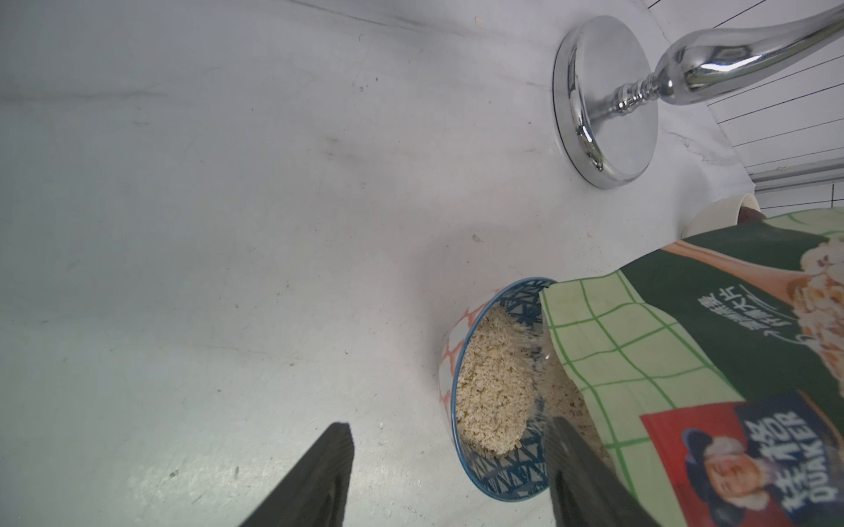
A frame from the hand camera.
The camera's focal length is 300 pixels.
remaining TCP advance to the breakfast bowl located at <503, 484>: 3 cm
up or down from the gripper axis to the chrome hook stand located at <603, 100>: up
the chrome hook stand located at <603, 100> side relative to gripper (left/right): right
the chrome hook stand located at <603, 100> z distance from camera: 27 cm
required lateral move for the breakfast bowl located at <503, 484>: right
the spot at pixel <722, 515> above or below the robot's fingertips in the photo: below
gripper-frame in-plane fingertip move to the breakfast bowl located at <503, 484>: 4 cm right and 9 cm down
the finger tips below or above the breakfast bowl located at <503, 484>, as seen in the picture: above
